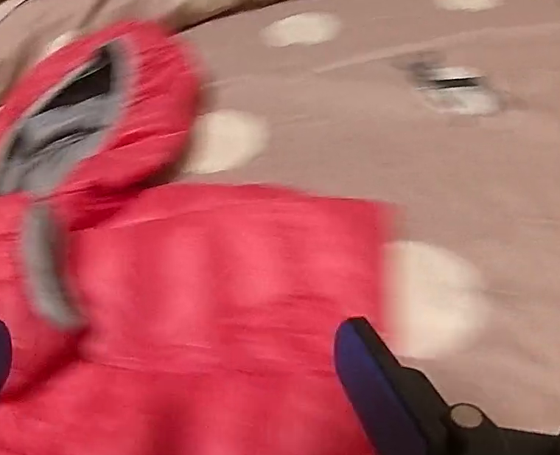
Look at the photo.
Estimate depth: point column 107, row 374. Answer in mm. 206 mm
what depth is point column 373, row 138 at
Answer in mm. 326 mm
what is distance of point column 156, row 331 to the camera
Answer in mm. 218 mm
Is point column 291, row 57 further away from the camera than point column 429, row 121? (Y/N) Y
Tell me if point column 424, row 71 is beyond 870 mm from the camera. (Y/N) N
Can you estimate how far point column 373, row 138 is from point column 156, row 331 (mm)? 205 mm
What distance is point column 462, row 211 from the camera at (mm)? 273 mm
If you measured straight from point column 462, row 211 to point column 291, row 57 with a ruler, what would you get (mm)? 228 mm
